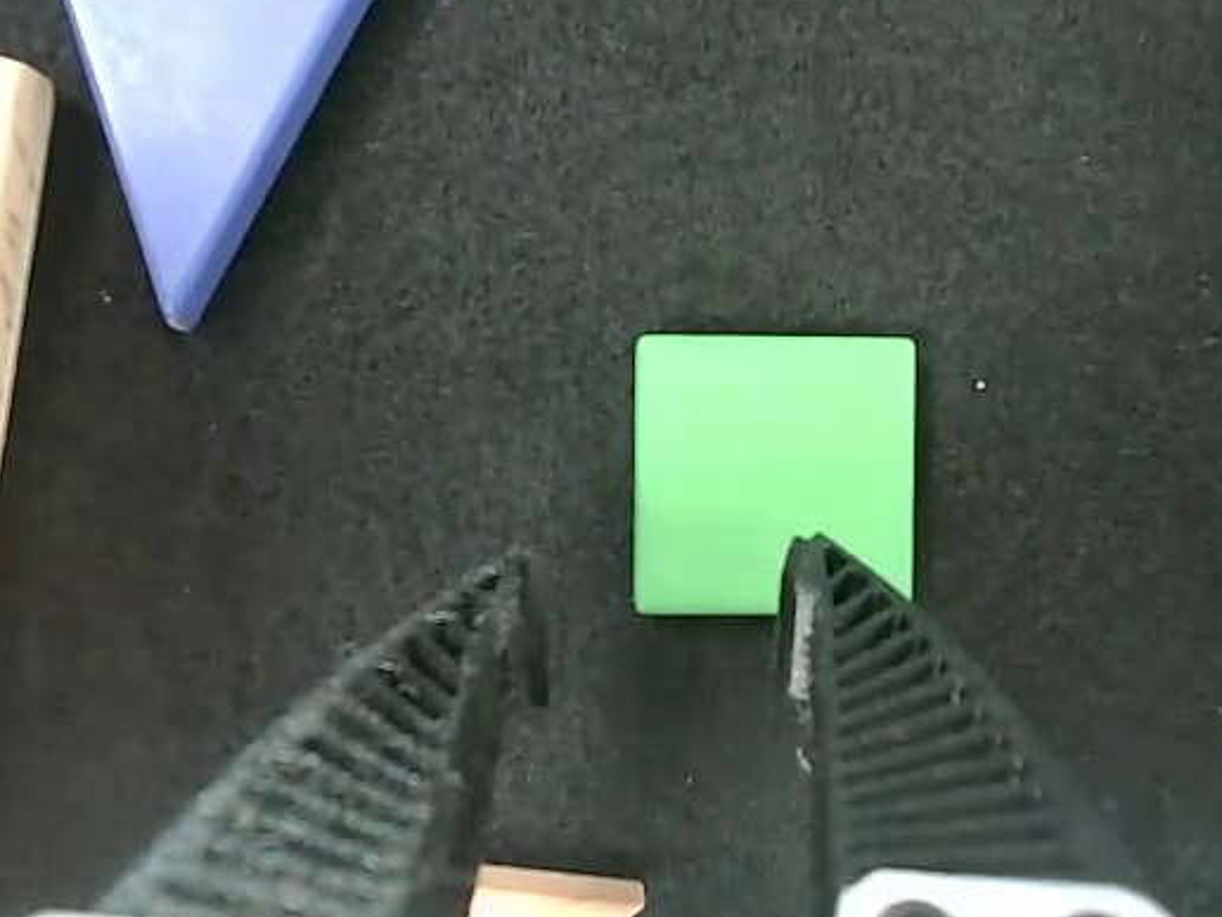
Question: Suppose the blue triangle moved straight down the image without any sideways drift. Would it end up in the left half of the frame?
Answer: yes

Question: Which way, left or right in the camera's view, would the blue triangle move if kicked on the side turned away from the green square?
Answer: right

